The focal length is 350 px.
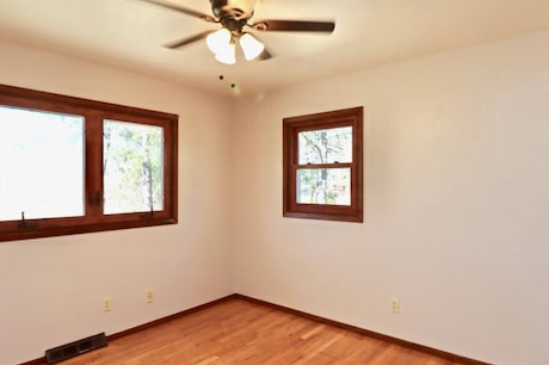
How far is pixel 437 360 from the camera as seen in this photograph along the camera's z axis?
2831mm

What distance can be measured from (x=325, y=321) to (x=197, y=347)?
4.27 ft

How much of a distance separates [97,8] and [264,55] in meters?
1.04

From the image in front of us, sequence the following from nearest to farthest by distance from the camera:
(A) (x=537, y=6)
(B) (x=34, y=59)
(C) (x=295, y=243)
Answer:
(A) (x=537, y=6) → (B) (x=34, y=59) → (C) (x=295, y=243)

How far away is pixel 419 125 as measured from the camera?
302cm

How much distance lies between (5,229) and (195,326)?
73.2 inches

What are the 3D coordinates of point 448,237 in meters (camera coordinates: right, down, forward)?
(1.39, 0.45, 2.86)

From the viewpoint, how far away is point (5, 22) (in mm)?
2289

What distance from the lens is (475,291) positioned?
274cm

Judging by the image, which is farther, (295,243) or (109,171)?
(295,243)

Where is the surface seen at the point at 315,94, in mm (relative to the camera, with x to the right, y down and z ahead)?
(421, -902, 3669)

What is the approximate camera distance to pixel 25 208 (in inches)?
107

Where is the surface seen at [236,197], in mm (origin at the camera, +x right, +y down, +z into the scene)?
(-473, 188, 4422)

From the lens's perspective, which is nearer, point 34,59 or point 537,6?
point 537,6

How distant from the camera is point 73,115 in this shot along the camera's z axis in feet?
9.75

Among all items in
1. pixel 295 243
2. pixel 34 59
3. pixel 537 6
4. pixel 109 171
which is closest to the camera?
pixel 537 6

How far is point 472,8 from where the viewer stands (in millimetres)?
2173

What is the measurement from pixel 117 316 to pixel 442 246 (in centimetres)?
291

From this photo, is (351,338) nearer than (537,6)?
No

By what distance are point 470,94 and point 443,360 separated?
2.10m

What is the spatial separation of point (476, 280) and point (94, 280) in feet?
10.3

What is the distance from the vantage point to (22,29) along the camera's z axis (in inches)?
94.2

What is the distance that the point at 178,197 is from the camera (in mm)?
3762
